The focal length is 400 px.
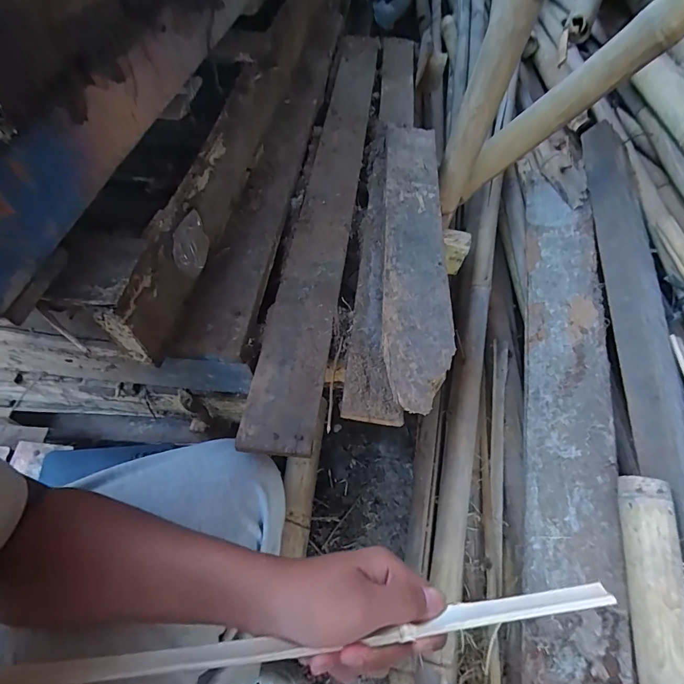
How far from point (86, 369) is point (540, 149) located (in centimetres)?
107.0

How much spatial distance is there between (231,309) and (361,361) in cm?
16.9

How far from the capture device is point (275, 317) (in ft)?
1.63

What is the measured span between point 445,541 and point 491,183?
27.66 inches

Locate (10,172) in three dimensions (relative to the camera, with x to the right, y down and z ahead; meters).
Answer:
(-0.234, -0.120, 0.283)

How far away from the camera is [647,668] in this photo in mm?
422

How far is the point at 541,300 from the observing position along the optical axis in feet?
2.38

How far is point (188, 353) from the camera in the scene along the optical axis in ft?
1.50

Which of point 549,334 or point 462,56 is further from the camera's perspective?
point 462,56

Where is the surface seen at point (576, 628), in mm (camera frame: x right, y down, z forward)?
(287, 351, 490)

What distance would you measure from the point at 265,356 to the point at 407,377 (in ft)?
0.54

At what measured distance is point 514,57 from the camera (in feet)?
2.00

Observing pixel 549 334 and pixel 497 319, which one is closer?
pixel 549 334

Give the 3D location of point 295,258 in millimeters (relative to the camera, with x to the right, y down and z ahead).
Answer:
(-64, -114, 548)

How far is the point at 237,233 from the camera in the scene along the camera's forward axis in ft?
1.80

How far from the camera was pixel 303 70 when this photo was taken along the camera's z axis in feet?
2.61

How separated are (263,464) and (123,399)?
31.2 centimetres

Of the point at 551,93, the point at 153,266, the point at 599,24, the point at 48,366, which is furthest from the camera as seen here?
the point at 599,24

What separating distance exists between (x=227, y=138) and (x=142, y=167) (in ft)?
0.48

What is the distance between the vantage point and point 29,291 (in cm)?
32.3

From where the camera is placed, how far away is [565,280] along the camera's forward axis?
71.9 centimetres

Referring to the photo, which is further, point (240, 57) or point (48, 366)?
point (240, 57)

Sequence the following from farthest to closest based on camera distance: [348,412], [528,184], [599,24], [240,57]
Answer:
[599,24]
[528,184]
[240,57]
[348,412]
